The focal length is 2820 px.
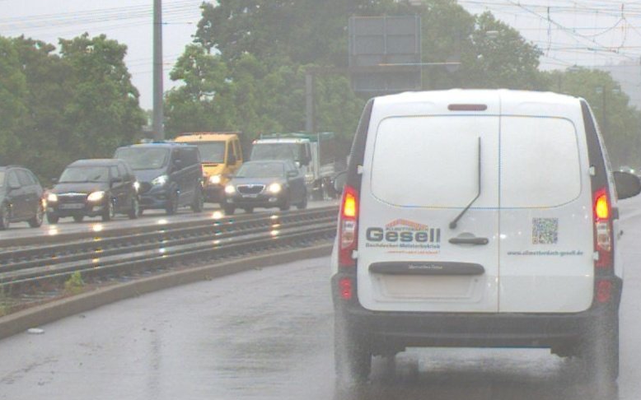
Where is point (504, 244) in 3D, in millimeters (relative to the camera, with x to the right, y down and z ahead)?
(1061, 258, 16226)

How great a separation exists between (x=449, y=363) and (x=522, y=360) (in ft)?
1.60

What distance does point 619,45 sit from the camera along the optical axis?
16155 millimetres

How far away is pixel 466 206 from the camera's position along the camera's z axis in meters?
16.2

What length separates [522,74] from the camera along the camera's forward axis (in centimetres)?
1617

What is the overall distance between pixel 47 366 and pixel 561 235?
4222 millimetres

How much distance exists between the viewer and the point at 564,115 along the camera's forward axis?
53.4 ft

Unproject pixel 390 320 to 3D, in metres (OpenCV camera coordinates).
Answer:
(0.40, 0.69, 16.32)

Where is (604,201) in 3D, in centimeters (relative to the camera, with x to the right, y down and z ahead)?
(163, 1, 1621)

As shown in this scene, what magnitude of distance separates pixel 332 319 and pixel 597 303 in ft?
5.02

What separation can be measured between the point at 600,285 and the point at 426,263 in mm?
1010

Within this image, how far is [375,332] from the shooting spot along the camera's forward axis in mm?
16307

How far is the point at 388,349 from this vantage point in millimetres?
16286

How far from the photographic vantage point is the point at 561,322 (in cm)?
1620

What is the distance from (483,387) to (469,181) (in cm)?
118

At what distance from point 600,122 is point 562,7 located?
2.33 ft

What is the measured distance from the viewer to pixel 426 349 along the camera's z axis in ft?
53.4

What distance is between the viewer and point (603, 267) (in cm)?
1619
